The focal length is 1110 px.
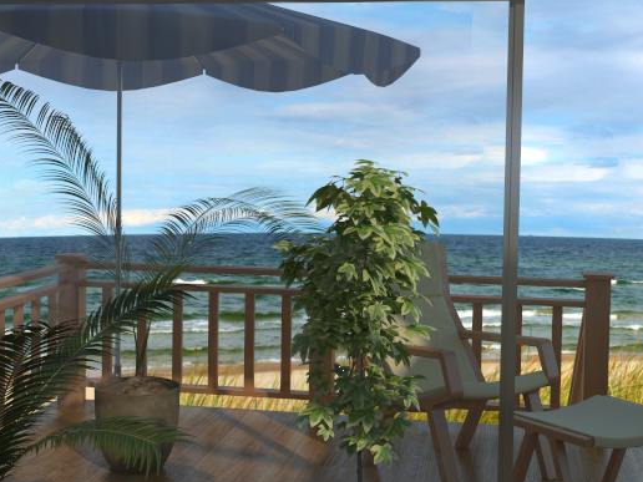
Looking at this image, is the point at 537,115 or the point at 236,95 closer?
the point at 236,95

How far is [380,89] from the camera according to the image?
370cm

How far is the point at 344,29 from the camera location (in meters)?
3.70

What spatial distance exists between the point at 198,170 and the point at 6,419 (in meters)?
1.24

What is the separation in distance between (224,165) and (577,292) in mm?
6841

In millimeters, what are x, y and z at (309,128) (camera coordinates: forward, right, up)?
(3753, -40, 383)

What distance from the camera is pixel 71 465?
13.2 feet

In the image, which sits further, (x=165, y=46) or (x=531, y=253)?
(x=531, y=253)

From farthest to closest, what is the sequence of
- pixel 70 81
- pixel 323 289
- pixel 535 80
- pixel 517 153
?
pixel 535 80
pixel 70 81
pixel 517 153
pixel 323 289

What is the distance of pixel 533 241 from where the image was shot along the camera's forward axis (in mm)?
10074

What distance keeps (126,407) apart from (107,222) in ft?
2.18

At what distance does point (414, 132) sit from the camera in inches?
145

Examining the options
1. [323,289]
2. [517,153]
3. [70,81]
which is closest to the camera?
[323,289]

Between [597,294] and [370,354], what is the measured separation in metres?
2.67

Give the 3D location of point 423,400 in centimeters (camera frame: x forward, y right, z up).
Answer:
(376, 34, -54)

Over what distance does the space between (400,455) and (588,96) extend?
22.3 feet

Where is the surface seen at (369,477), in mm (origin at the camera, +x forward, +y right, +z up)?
(3820, 164, -809)

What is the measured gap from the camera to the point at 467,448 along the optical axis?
12.3ft

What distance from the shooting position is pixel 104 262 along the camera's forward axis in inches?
154

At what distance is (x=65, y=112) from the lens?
12.8 feet

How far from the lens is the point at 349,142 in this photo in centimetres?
373

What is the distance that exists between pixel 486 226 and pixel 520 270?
6.56 metres
